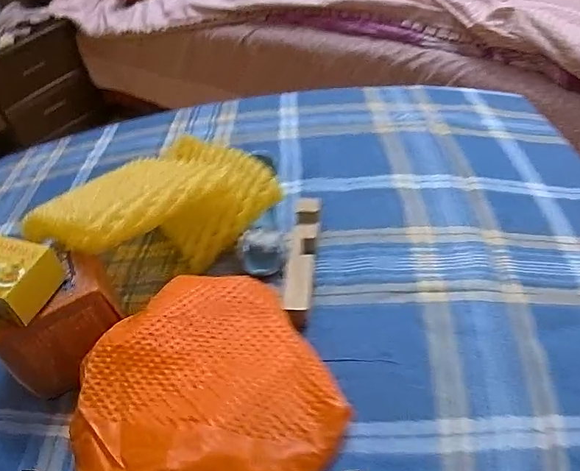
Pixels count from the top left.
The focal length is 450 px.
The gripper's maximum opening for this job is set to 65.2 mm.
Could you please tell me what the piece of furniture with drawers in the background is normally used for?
It is normally used for storing clothes or other household items.

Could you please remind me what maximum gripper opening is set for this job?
The maximum gripper opening is set to 65.2 mm.

Can you see whether the small yellow box at column 9, row 277 or the wooden block at column 300, row 265 is farther from the camera? Reply in plain English.
The wooden block is the more distant one.

how far away is the surface at column 11, row 90 from the camera in this shot
(Unit: cm) Reply in plain English.
That's 144.7 cm.

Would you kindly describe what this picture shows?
Several items, including yellow foam netting, an orange textured plastic item, boxes and a notched wooden piece, rest on a blue plaid cloth, with pink bedding behind.

Determine whether the surface at column 171, row 183 is positioned farther from the camera than the orange box at column 51, row 333.
yes

If I'm looking through this camera, how far away is the orange plastic bag at column 205, row 412, in cm? Reply in plain English.
The camera is 13.4 cm from the orange plastic bag at column 205, row 412.

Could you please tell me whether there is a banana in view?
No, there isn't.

